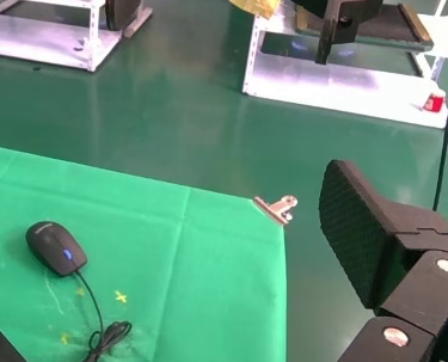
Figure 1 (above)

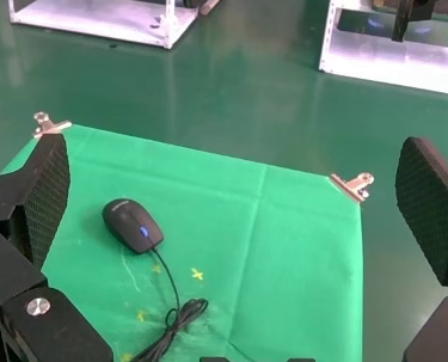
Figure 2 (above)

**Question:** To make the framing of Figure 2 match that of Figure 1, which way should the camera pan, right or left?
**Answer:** right

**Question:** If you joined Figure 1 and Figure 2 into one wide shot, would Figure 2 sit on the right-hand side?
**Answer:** no

